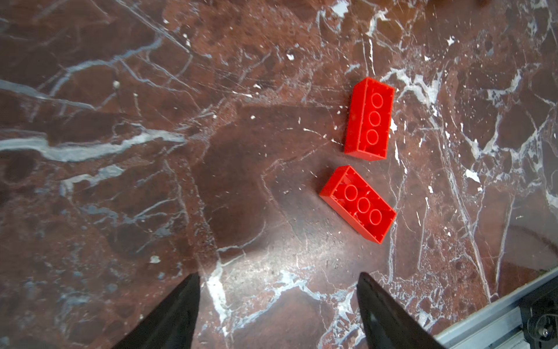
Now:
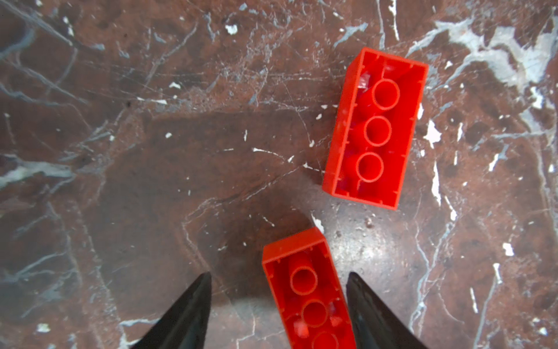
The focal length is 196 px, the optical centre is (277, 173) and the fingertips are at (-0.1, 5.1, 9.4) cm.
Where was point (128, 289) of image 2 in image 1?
[223, 224]
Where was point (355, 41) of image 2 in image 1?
[354, 72]
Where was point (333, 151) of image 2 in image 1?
[350, 130]
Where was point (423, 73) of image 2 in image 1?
[392, 92]
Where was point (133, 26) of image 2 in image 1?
[231, 46]
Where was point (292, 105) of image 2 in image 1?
[324, 104]
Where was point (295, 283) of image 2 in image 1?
[347, 195]
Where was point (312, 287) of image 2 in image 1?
[355, 196]
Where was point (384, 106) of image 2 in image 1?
[376, 106]
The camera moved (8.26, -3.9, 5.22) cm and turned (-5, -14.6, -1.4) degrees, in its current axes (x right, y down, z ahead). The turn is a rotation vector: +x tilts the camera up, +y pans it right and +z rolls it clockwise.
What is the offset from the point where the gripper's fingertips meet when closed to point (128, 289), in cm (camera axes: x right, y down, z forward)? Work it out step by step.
In image 1: (223, 224)
Lens distortion: small
Corrected for the turn = (223, 224) rotated by (5, 14.6, 1.4) degrees = (274, 204)
Disparity in x = 274 − 128 = 146 px
Pixels from centre = 274 − 277 = -3 px
Depth = (focal length × move right − pixels from centre × move ahead) ÷ disparity = (196 × 8.26 − (-3) × 5.22) ÷ 146 = (1618.96 − (-15.66)) ÷ 146 = 1634.62 ÷ 146 = 11.2 cm
Right of the camera ≈ -8.6 cm
Down from the camera ≈ 6.2 cm
From the fingertips = (right, down, depth) − fingertips = (-8.6, 6.2, 11.2) − (-0.1, 5.1, 9.4) = (-8.5, 1.1, 1.8) cm
Between the fingers? no
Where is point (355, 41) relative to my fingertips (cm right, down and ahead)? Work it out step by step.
In image 1: (354, 72)
Lens distortion: small
Corrected for the turn = (354, 72) rotated by (5, 14.6, 1.4) degrees = (430, 34)
Disparity in x = 430 − 355 = 75 px
Pixels from centre = 430 − 277 = 153 px
Depth = (focal length × move right − pixels from centre × move ahead) ÷ disparity = (196 × 8.26 − 153 × 5.22) ÷ 75 = (1618.96 − 798.66) ÷ 75 = 820.3 ÷ 75 = 10.9 cm
Right of the camera ≈ 4.3 cm
Down from the camera ≈ -6.9 cm
From the fingertips = (right, down, depth) − fingertips = (4.3, -6.9, 10.9) − (-0.1, 5.1, 9.4) = (4.4, -12.0, 1.5) cm
Between the fingers? no
